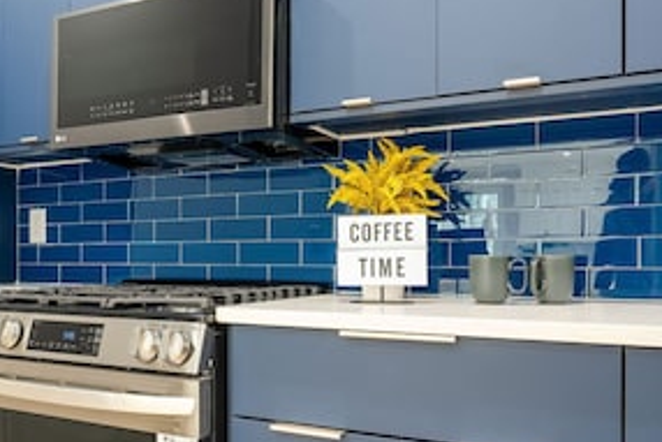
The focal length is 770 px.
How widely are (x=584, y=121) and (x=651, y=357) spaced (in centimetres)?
81

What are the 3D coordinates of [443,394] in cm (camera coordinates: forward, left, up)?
(140, -20, -32)

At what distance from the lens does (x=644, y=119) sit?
1.84m

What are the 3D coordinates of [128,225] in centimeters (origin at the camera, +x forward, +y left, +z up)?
(262, 70, -2)

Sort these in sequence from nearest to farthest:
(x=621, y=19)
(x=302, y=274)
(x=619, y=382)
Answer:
(x=619, y=382) → (x=621, y=19) → (x=302, y=274)

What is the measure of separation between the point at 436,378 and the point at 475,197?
2.47ft

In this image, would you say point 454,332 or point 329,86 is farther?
point 329,86

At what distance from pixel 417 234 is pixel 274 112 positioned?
0.49m

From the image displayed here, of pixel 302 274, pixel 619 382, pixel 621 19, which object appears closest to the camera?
pixel 619 382

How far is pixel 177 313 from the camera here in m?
1.65

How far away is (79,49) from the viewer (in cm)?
223

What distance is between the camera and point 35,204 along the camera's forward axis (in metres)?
2.86

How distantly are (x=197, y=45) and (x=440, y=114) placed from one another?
66 centimetres

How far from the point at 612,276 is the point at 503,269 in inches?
11.4

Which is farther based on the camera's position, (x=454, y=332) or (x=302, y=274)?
(x=302, y=274)

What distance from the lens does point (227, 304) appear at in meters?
1.67

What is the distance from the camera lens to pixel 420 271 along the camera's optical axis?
176 cm

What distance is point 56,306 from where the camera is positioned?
1831 millimetres

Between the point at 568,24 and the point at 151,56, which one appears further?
the point at 151,56

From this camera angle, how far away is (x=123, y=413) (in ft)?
5.45

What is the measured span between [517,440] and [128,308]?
0.91 metres

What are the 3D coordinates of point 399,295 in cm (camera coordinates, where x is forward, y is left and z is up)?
(187, -16, -18)

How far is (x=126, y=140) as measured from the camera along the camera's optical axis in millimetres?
2129
